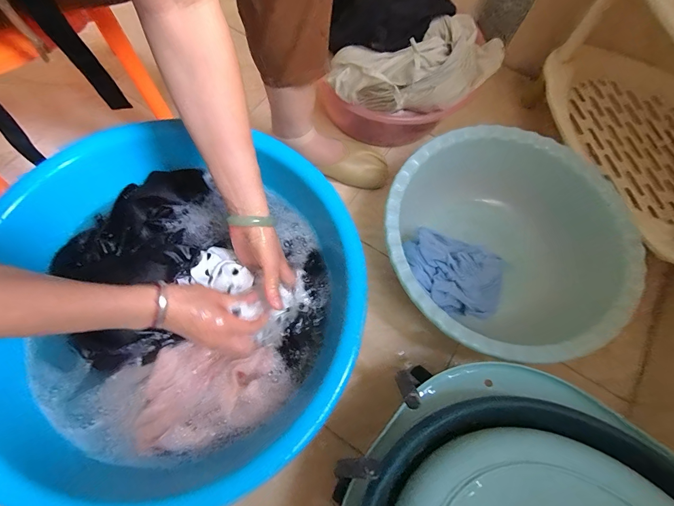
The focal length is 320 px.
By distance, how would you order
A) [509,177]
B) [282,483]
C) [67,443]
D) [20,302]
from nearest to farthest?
[20,302], [67,443], [282,483], [509,177]

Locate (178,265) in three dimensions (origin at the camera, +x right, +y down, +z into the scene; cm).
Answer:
(-23.0, 1.9, 46.0)

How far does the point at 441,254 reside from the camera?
20.00 inches

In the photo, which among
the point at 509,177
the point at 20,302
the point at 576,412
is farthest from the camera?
the point at 509,177

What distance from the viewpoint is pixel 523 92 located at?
2.450 ft

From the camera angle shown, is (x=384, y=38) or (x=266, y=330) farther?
(x=384, y=38)

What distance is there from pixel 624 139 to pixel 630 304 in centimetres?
34.0

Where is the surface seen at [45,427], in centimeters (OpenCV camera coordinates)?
(-34.9, 20.9, 37.2)

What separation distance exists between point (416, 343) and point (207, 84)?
46.8 cm

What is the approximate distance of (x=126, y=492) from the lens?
35.6 cm

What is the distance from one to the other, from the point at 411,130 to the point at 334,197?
267mm

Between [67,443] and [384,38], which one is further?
[384,38]

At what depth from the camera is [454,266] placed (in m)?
0.513

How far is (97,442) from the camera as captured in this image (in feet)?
1.256

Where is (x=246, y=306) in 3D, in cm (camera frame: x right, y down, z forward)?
(-11.8, 7.0, 41.5)

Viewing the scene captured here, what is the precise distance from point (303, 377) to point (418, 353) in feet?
0.668

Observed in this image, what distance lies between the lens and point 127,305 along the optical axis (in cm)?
33.0

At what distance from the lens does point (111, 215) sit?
49.1cm

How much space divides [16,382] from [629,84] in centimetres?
115.7

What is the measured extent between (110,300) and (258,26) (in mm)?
345

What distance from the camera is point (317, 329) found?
0.464 meters

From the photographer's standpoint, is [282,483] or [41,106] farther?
[41,106]

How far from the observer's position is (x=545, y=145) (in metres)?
0.549
